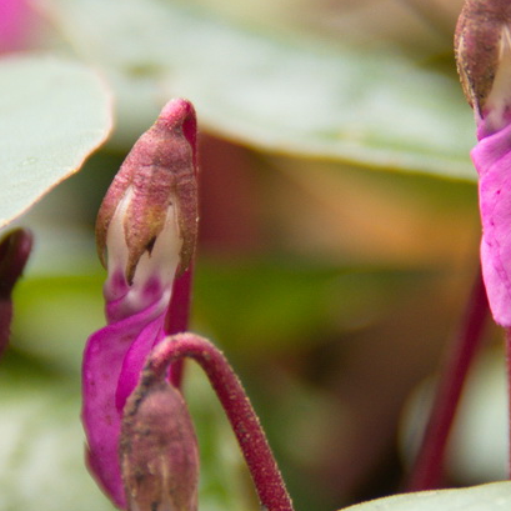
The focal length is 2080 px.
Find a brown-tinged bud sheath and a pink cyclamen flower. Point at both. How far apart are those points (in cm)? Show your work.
Brown-tinged bud sheath: pixel (500, 39), depth: about 8.7 cm
Pink cyclamen flower: pixel (138, 276), depth: about 8.7 cm
Offset across the image: about 1.8 cm
Depth offset = 8.7 - 8.7 = 0.0 cm
Distance = sqrt(offset across the image^2 + depth offset^2) = sqrt(1.8^2 + 0.0^2) = 1.8 cm
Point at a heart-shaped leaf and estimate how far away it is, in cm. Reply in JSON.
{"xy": [264, 80], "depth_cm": 12.4}
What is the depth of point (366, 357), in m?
0.162
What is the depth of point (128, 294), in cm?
8.7
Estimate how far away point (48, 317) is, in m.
0.145
